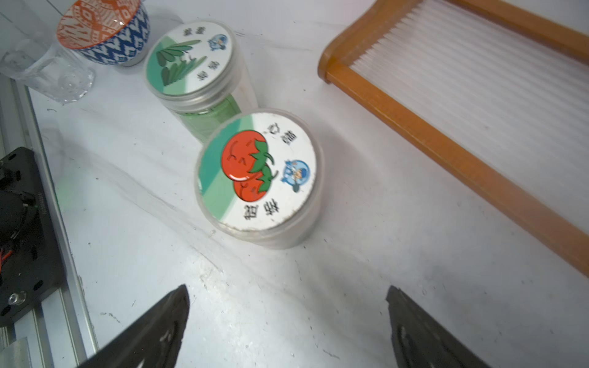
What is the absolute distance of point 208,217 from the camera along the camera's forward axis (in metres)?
0.121

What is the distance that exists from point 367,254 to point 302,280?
60mm

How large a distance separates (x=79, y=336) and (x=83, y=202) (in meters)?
0.129

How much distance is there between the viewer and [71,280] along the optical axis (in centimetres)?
21.1

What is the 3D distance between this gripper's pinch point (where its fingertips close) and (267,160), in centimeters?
7.2

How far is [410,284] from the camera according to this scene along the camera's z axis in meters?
0.168

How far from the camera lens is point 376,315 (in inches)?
6.47

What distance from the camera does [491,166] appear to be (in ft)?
0.610

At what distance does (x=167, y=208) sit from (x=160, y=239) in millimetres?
31

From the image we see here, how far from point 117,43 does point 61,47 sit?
0.087m

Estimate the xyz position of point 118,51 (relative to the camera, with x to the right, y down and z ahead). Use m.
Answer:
(-0.219, -0.163, 0.270)

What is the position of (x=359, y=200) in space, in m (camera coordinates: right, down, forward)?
(0.070, 0.014, 0.195)

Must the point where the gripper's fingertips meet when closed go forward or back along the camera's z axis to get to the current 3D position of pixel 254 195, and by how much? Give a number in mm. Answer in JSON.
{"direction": "forward", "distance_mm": 25}

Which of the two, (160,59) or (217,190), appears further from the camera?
(160,59)

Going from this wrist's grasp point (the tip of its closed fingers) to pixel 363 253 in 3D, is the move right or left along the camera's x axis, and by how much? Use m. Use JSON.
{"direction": "right", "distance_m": 0.067}

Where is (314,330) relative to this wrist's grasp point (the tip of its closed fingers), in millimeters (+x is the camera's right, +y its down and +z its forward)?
(23, 60, 72)

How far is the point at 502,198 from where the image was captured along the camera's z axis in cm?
16.2

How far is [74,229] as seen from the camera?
22.9 centimetres

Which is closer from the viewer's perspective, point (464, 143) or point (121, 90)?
point (464, 143)

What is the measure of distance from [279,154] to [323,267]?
0.108 m

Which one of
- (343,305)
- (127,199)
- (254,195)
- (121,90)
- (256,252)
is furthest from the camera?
(121,90)

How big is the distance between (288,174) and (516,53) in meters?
0.292

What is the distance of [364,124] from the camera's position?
22.0cm

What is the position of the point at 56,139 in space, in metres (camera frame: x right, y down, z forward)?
(-0.310, -0.056, 0.277)

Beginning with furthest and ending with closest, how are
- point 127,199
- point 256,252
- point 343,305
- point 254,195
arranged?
1. point 127,199
2. point 256,252
3. point 343,305
4. point 254,195

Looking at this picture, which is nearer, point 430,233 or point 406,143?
point 430,233

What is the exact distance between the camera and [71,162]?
261 mm
